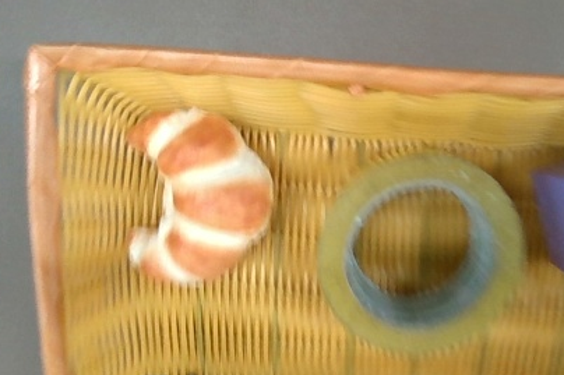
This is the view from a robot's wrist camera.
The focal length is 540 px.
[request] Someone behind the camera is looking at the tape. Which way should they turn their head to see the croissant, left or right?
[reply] left
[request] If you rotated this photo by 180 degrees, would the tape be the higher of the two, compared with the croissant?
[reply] yes
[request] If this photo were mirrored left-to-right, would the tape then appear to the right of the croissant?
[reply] no
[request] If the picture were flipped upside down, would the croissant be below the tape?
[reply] yes
